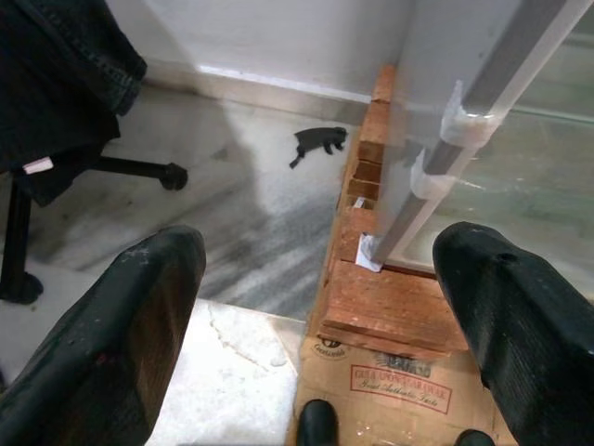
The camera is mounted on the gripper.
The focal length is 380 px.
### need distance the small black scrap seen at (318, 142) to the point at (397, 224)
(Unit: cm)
~50.9 cm.

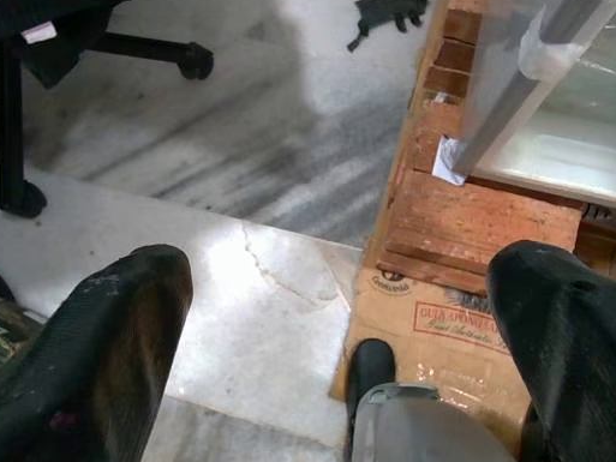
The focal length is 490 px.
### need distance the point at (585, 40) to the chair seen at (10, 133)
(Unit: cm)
~77.1 cm.

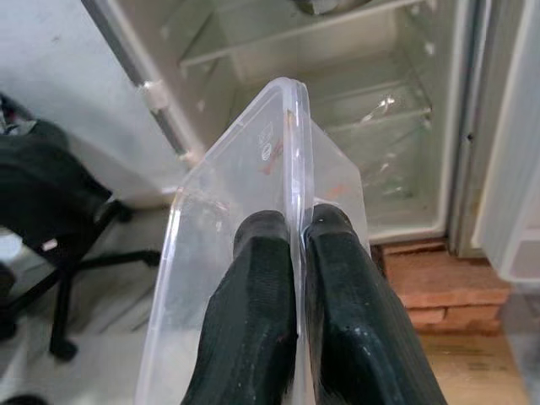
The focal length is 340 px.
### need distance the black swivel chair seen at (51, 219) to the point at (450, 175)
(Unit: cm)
~86.4 cm.

